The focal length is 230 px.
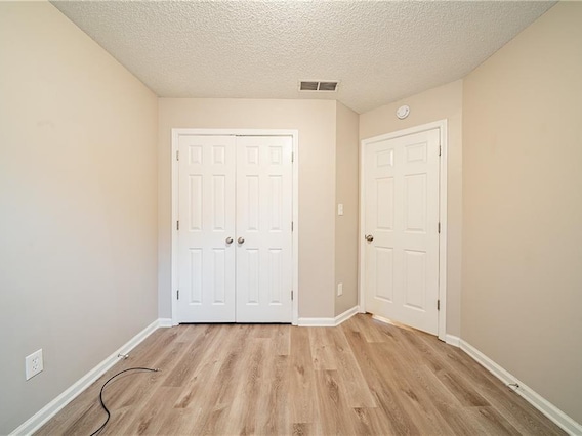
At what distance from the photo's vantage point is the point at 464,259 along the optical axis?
6.26ft

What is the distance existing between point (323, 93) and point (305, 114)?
0.85 ft

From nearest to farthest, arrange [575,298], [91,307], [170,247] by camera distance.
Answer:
[575,298], [91,307], [170,247]

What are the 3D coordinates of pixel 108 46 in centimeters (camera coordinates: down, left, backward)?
(-125, 132, -175)

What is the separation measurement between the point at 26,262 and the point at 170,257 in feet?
3.90

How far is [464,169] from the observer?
1923 mm

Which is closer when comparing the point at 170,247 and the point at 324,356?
the point at 324,356

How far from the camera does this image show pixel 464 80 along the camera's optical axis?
1.92 m

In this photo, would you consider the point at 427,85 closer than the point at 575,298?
No

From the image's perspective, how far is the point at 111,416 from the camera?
1371mm

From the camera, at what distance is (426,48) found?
5.27 feet

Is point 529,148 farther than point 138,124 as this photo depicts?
No

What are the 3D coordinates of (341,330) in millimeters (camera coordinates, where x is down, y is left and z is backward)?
(1122, -520, -2282)

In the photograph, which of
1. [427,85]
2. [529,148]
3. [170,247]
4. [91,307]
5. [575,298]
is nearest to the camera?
[575,298]

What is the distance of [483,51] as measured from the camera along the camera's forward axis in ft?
5.30

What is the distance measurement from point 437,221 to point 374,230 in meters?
0.64

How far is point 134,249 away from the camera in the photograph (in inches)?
83.0

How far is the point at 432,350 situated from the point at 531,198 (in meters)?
1.39

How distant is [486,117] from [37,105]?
2931 millimetres

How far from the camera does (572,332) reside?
1.16m

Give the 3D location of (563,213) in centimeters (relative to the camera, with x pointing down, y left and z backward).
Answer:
(-3, -152, -120)

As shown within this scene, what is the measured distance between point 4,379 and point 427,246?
2929mm

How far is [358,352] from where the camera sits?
1.89 metres
